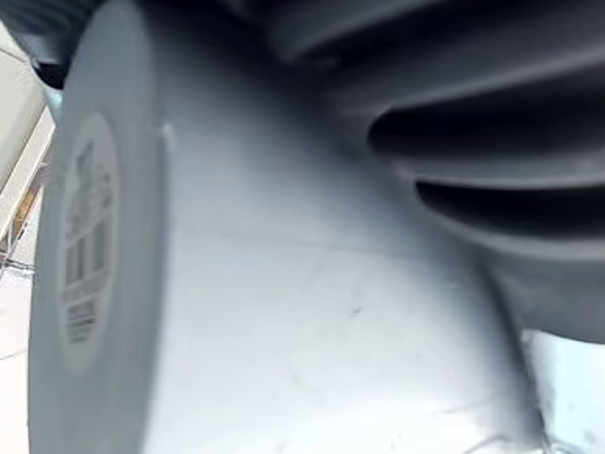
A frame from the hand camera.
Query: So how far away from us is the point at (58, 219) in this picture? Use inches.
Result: 3.6 in.
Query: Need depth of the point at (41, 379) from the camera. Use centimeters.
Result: 9.1 cm.
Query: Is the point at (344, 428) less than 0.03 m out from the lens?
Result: No.
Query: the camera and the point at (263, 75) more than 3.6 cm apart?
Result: Yes.
